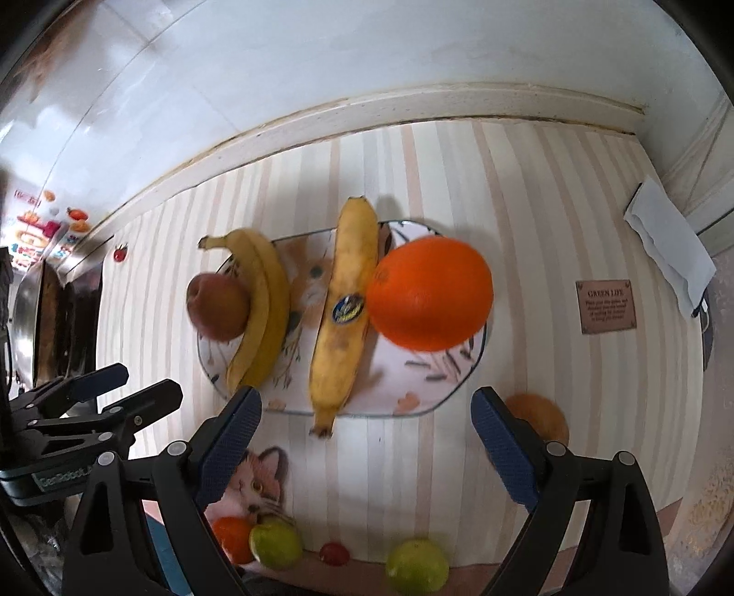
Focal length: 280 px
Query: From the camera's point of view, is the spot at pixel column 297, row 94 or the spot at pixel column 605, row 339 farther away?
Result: the spot at pixel column 297, row 94
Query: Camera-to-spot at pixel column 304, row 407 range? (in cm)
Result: 22.7 cm
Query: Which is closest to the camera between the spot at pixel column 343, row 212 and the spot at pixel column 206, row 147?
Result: the spot at pixel column 343, row 212
